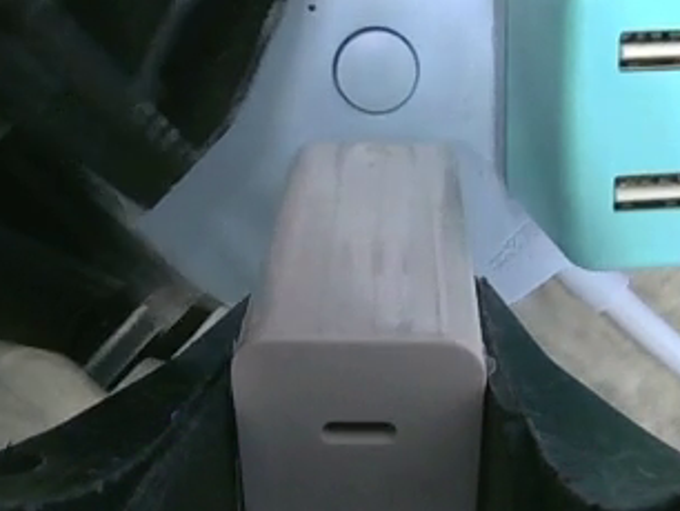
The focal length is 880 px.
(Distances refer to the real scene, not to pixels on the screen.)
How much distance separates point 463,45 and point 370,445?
3.17 inches

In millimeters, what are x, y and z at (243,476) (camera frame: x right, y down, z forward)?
(-11, 26, 109)

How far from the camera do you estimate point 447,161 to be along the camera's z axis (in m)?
0.145

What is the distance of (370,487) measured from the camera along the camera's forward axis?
0.107 meters

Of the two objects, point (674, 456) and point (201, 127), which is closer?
point (674, 456)

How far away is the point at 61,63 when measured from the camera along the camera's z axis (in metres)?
0.079

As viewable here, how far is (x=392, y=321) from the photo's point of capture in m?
0.102

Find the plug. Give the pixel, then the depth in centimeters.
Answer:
(354,329), 10.1 centimeters

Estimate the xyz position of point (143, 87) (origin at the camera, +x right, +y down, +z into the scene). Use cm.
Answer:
(-1.9, -1.7, 8.7)

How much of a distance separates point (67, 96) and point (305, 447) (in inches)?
1.93

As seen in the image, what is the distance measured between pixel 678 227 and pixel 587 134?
0.019m

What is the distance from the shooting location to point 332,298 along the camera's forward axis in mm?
106

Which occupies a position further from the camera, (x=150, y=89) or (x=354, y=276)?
(x=354, y=276)

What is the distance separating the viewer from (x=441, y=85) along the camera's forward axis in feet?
0.514

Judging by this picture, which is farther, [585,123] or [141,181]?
[585,123]

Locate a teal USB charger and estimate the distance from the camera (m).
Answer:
(634, 109), 0.119 m

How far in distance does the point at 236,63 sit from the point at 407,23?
5.5 cm

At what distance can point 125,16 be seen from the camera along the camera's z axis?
0.273 ft

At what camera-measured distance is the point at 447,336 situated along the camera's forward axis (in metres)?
0.099
